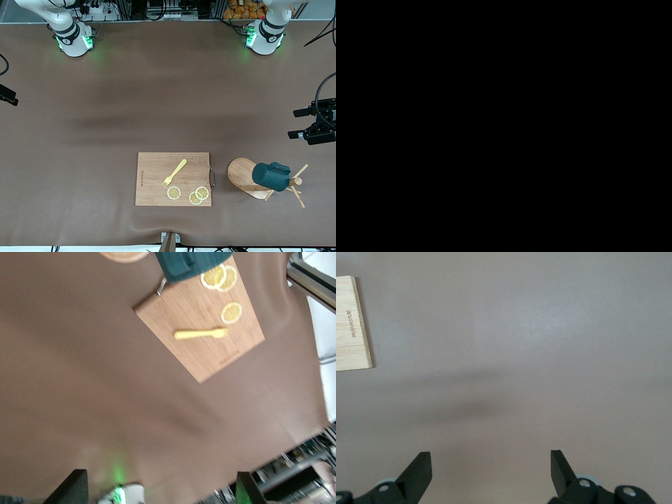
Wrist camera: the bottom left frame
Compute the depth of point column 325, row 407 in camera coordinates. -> 50 in.
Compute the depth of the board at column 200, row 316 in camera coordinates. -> 24 in.
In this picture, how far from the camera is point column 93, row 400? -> 28 in.
